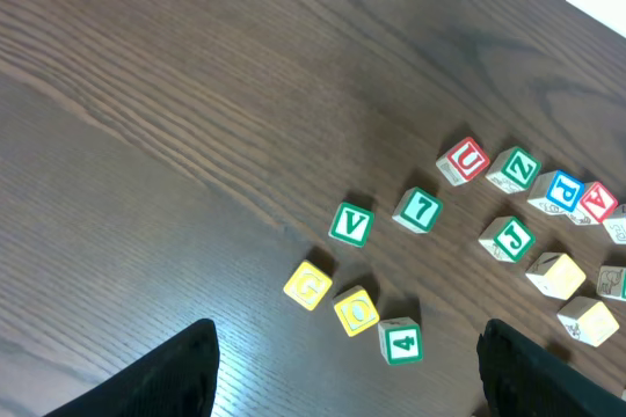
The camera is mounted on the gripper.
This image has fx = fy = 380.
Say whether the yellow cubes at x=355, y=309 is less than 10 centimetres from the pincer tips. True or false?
False

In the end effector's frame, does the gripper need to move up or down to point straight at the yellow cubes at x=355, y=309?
Down

